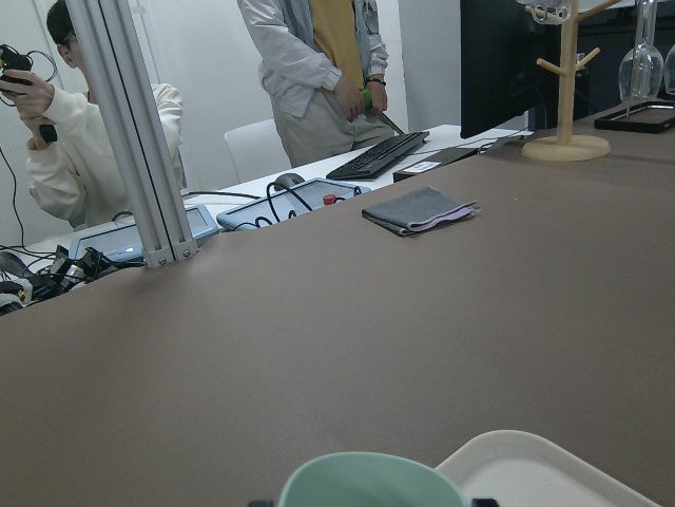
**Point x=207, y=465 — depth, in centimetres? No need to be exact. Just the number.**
33

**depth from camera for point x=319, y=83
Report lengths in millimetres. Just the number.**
1639

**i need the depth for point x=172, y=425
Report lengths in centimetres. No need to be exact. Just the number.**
37

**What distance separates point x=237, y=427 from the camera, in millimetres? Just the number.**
357

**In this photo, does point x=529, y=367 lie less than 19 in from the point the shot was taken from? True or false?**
true

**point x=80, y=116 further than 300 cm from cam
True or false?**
false

